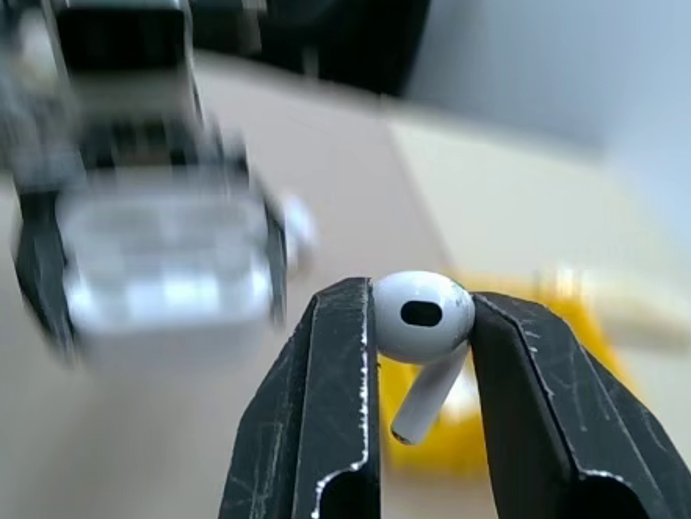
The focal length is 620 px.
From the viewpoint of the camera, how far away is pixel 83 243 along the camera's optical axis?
0.176 metres

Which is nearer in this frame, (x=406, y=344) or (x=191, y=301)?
(x=406, y=344)

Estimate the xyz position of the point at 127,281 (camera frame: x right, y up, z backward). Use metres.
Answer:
(-0.059, -0.006, -0.170)

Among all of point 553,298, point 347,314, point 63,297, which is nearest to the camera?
point 347,314

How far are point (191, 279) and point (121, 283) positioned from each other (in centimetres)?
1.8

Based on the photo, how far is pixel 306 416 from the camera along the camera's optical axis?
0.062 meters

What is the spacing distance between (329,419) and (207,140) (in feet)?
0.601

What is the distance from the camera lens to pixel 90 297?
16.5 cm

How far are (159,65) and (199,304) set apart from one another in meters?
0.082

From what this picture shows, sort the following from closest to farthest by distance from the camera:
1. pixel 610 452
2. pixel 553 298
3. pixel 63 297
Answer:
pixel 610 452, pixel 63 297, pixel 553 298

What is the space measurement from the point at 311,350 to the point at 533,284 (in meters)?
0.531

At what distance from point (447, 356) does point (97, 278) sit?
0.109m

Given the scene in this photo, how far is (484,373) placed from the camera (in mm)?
88

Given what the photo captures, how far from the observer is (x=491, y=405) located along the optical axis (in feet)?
0.270

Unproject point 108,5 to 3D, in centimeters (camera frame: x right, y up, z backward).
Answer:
(-6.8, 7.3, -18.3)

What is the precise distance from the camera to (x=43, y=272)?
0.563 feet

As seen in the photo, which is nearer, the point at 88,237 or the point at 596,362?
the point at 596,362

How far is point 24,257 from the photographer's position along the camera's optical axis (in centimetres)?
17.8

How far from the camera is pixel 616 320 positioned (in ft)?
1.875

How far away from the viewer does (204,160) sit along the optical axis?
8.60 inches

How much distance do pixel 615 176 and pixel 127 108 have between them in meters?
0.778

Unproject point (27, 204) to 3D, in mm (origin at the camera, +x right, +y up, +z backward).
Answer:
(-97, 17, -193)

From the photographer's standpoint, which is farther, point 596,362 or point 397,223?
point 397,223
